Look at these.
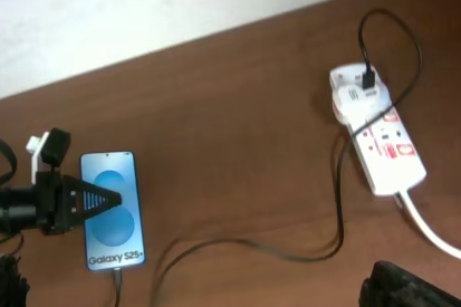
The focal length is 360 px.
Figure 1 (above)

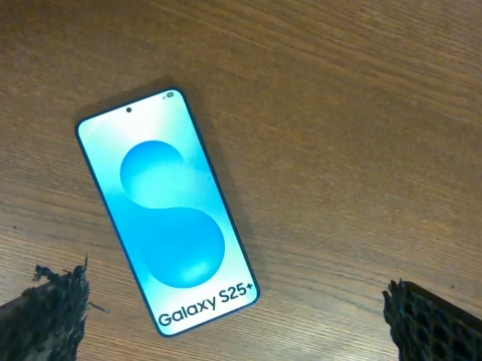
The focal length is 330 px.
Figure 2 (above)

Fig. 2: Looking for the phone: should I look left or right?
left

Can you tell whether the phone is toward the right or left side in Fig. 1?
left

